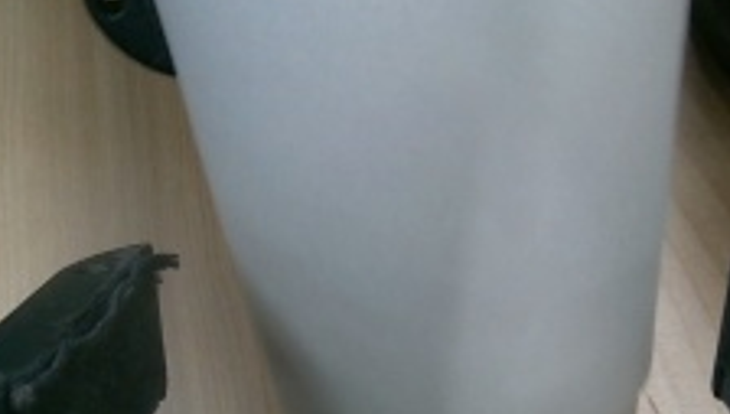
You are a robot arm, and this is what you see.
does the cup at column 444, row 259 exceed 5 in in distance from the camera no
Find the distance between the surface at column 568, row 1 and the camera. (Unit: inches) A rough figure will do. 3
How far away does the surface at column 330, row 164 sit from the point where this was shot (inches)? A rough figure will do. 4
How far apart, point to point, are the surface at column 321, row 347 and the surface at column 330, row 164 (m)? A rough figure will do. 0.03
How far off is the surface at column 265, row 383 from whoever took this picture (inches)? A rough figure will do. 7
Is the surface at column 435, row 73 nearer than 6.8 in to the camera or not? yes
